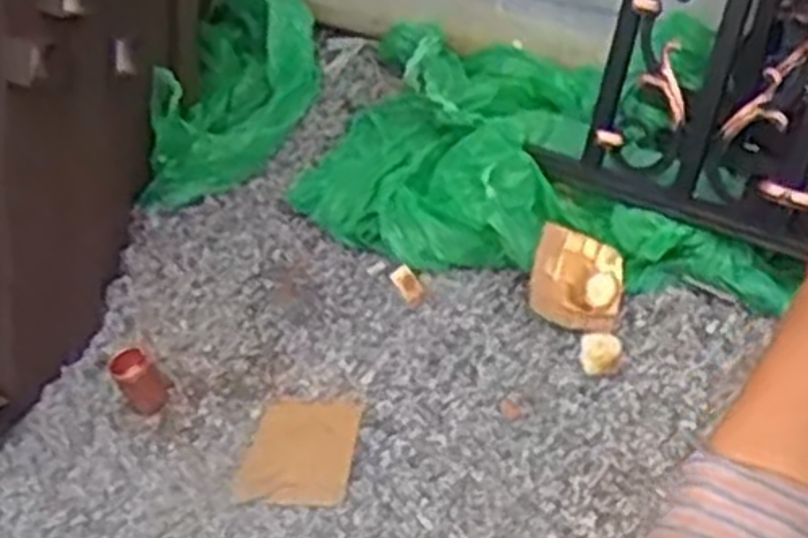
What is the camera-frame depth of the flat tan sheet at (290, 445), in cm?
141.7
